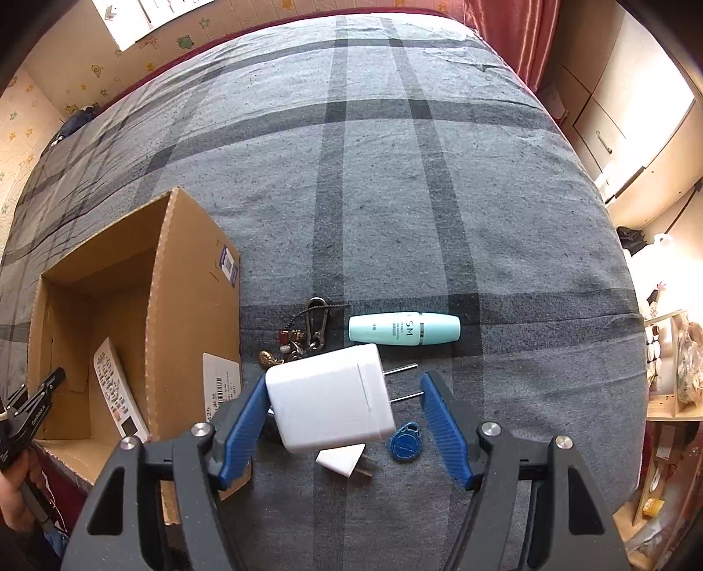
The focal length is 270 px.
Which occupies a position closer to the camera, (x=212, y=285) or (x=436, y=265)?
(x=212, y=285)

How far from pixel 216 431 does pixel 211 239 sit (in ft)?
0.56

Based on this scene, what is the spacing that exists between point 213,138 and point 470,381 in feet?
1.51

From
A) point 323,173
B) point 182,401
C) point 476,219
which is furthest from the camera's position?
point 323,173

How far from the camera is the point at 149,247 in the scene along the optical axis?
18.8 cm

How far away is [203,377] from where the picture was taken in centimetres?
16.2

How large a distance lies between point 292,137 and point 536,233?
312 millimetres

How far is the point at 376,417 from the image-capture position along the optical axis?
0.326 feet

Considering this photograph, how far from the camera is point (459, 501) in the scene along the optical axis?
170 millimetres

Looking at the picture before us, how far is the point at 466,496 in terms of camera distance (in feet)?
0.56

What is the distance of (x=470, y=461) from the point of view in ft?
0.20

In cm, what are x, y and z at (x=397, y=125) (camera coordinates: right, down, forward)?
(6.5, -22.8, 28.6)

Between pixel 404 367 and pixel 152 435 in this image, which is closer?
pixel 152 435

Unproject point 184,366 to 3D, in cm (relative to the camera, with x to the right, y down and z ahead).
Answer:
(-10.0, 3.8, 14.3)

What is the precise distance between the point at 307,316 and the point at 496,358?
6.57 inches

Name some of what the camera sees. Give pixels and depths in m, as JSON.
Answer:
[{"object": "bed", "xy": [556, 285], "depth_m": 0.206}, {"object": "mint bottle", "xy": [404, 328], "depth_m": 0.200}, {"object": "blue key fob", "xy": [407, 444], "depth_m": 0.190}, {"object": "large white charger plug", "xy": [330, 402], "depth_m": 0.103}, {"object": "keychain", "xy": [308, 334], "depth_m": 0.229}, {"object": "small white plug", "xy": [343, 461], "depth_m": 0.177}]

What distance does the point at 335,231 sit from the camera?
251 mm

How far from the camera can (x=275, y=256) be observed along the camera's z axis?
25.2 cm
